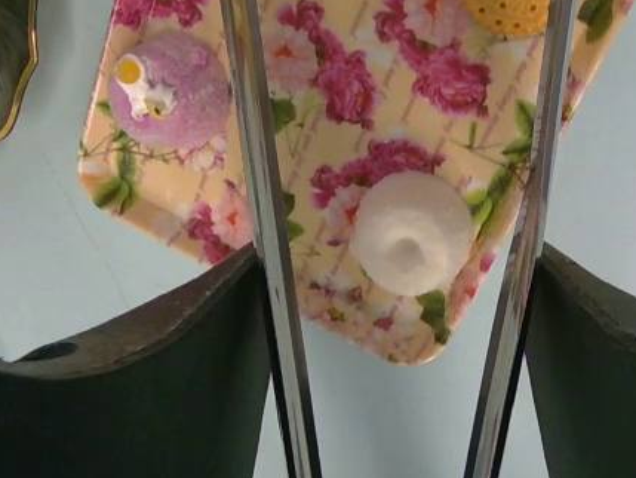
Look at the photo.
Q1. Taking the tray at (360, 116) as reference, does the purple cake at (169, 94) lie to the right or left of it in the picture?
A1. left

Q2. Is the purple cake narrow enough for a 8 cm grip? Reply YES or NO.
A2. YES

